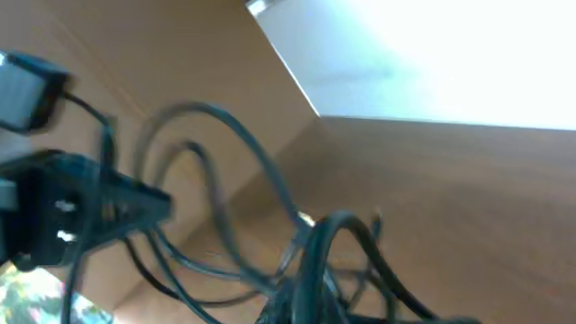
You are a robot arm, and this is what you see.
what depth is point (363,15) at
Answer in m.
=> about 0.697 m
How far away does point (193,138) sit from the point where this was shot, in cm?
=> about 97.8 cm
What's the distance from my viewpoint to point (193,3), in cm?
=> about 92.3 cm
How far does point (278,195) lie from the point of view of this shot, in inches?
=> about 35.2 in
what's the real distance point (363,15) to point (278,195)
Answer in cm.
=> about 45.6 cm
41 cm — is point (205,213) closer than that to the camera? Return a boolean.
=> false
